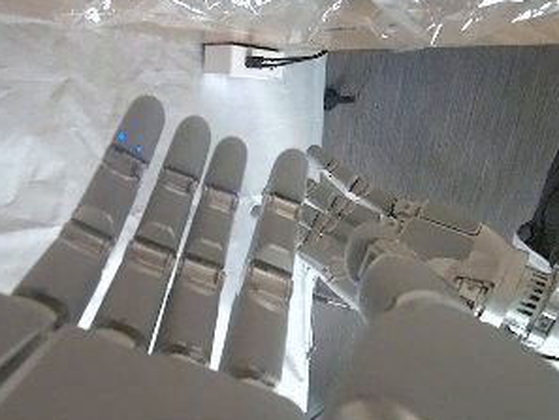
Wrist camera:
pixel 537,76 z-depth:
166.2 centimeters.
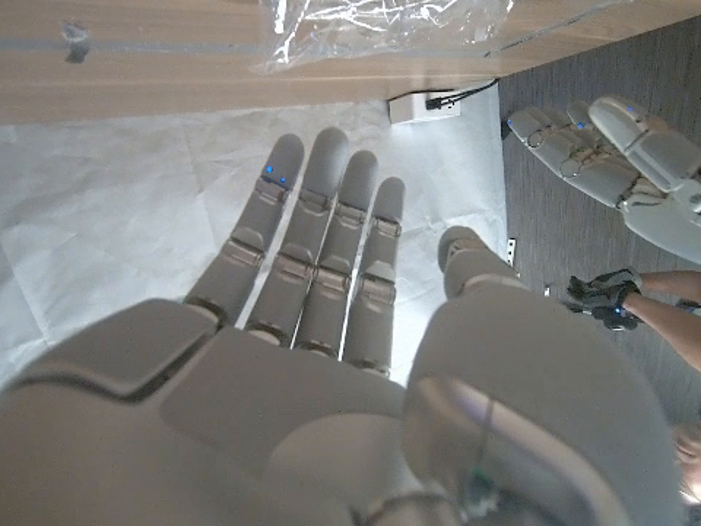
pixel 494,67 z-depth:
54.1 centimeters.
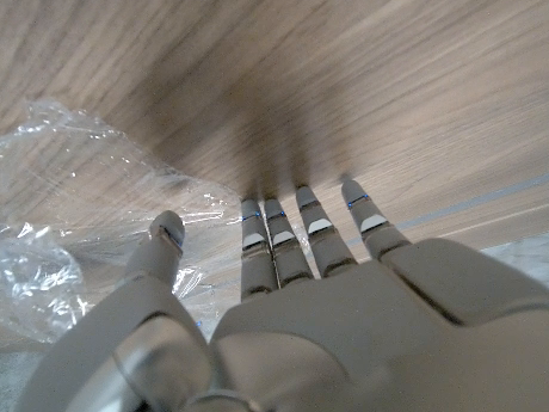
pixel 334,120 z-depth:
14.6 centimeters.
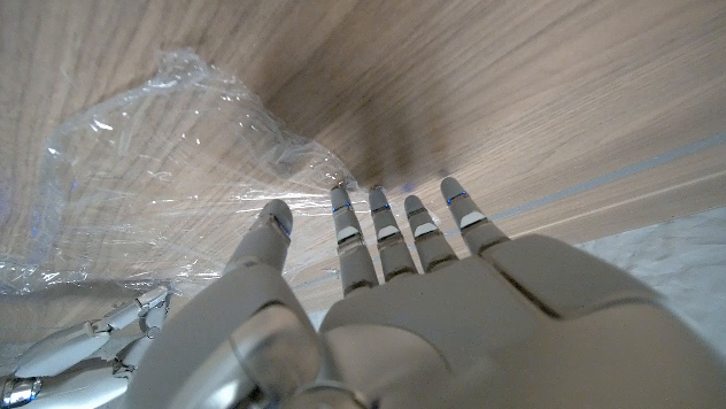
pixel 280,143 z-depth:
14.6 centimeters.
